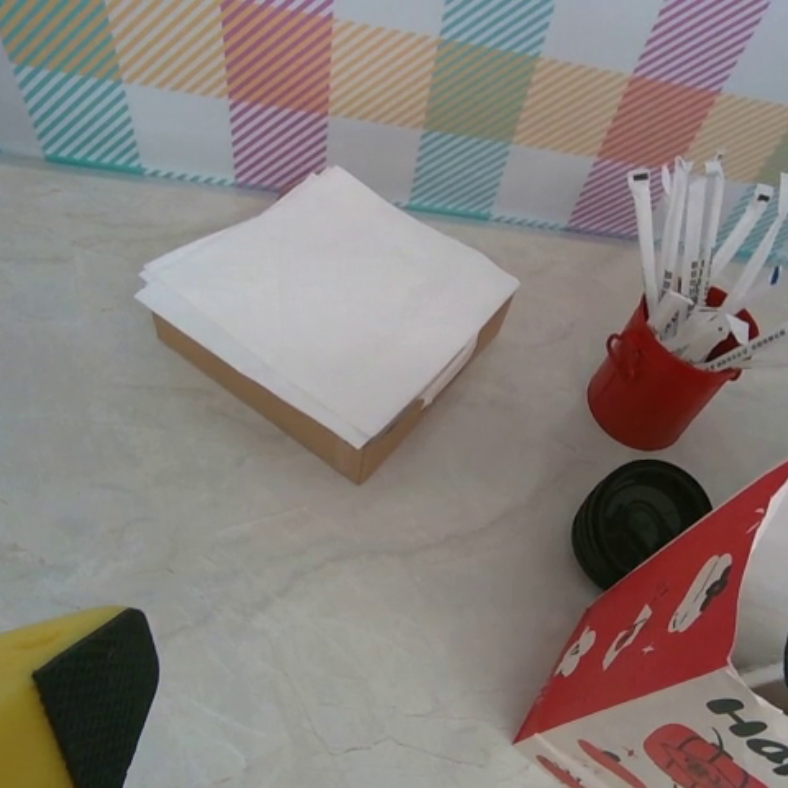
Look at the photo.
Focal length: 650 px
Which side of the round black lid at (639,517) is its far side from the gripper, right or left, as the camera sees it?
right
Say the red-and-white paper bag at (721,631) is blown leftward. Does it drift toward the edge or the middle of the image?
the middle
Which word, left or right, makes 'the round black lid at (639,517) is not to the ___ of the gripper' false from the camera's view?
right
